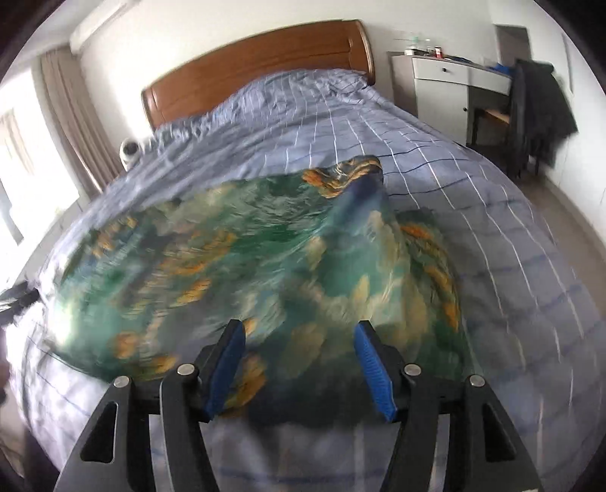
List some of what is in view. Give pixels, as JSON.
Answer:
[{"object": "dark coat", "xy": [538, 110]}, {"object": "white dresser", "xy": [443, 83]}]

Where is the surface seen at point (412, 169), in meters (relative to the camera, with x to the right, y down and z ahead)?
(0.163, -0.130, 0.284)

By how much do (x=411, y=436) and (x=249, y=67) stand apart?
6.119 feet

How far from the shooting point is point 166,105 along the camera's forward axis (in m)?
1.358

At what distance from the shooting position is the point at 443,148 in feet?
1.038

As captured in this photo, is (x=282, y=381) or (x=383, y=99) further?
(x=383, y=99)

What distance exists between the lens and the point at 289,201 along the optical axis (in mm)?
232

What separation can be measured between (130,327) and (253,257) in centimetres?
12.0

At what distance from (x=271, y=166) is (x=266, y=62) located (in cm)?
141.8

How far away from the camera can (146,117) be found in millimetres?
1435

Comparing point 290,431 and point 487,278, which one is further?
point 487,278

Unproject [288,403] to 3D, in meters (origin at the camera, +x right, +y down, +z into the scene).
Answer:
(-0.005, 0.074, 0.107)

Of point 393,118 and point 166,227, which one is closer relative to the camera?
point 166,227

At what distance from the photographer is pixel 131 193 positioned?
67.6cm

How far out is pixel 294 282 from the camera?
0.474 feet

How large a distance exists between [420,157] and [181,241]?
356mm

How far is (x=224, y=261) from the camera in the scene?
18.7 centimetres

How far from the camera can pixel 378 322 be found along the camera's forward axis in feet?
0.392
